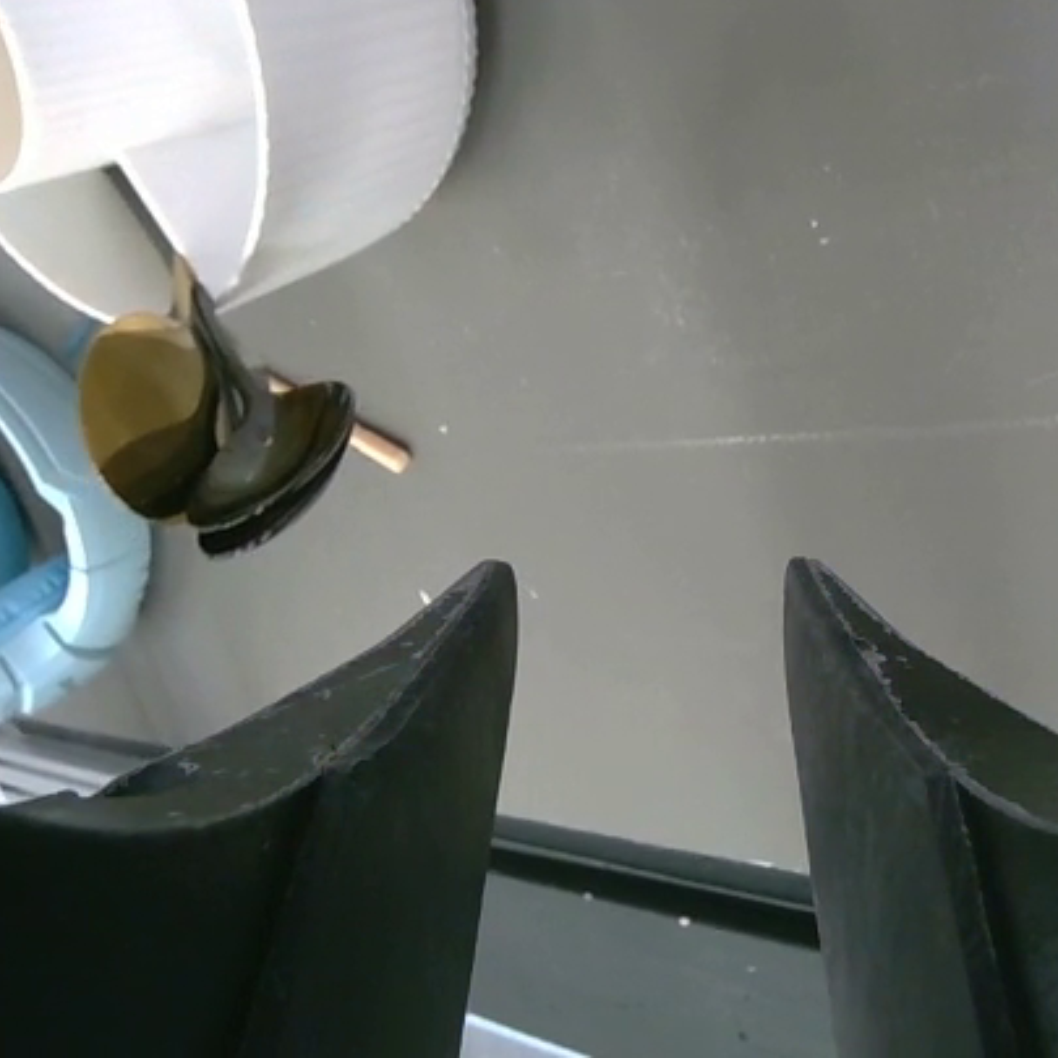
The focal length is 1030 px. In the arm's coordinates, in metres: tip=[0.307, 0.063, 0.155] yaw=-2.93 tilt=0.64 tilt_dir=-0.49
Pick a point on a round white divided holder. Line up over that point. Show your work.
Round white divided holder: at (317, 14)
Going straight down, the gripper lands at: (933, 297)
Gap right in the picture ≈ -0.121 m
Gap up in the picture ≈ 0.066 m
Picture right, in the arm's axes = (cos(yaw), sin(yaw)) = (cos(-2.93), sin(-2.93)) = (-0.978, -0.210)
Picture up, in the arm's axes = (-sin(yaw), cos(yaw)) = (0.210, -0.978)
Move = gap right × picture right + gap up × picture up = -0.121 × (-0.978, -0.210) + 0.066 × (0.210, -0.978) = (0.132, -0.039) m
Target = tip + move = (0.307, 0.063) + (0.132, -0.039) = (0.439, 0.024) m
Distance to move = √(0.132² + (-0.039)²) = 0.138 m
Lined up before the move (within 0.02 m)? 0.138 ≥ 0.02, so no
